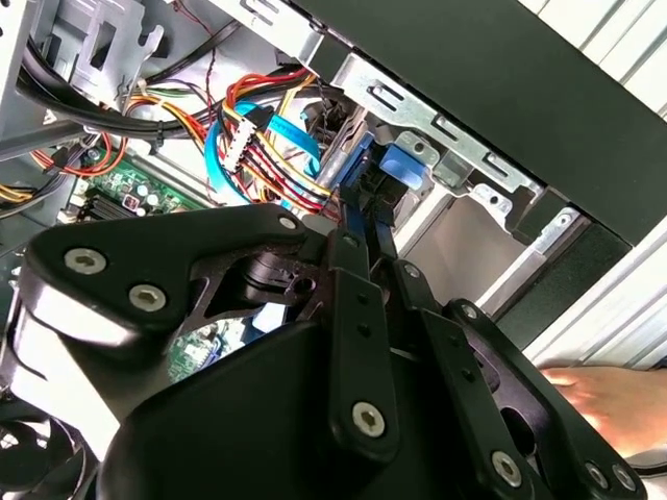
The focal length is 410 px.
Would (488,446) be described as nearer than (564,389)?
Yes

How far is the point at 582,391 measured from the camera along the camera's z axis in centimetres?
37.5

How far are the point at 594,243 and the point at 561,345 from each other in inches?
11.12

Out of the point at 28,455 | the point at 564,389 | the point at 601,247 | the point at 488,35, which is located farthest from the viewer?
the point at 564,389

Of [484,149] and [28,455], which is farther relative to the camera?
[28,455]

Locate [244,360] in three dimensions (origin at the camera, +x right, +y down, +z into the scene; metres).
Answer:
(-0.016, 0.020, 0.074)

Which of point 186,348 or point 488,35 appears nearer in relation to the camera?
point 488,35

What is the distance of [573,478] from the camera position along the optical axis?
78 millimetres

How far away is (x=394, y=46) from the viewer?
126 mm

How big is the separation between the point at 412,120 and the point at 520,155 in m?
0.039

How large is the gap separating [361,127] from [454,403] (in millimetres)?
124

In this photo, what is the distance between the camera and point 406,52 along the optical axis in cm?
12.7

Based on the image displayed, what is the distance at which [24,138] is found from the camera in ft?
0.762

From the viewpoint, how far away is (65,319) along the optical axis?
0.065 metres

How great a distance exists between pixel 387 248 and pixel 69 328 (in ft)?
0.307

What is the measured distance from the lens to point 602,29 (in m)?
0.279

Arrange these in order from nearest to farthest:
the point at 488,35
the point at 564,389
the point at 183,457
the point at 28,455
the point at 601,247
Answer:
the point at 183,457
the point at 488,35
the point at 601,247
the point at 28,455
the point at 564,389

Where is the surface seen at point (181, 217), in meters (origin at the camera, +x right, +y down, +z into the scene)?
(-0.033, -0.007, 0.092)

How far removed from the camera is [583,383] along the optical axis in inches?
15.01

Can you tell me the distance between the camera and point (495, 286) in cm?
16.7

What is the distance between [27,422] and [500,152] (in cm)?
41.7

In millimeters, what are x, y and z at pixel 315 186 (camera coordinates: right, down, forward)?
(-7, -25, 171)

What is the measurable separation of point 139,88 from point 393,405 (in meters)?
0.282
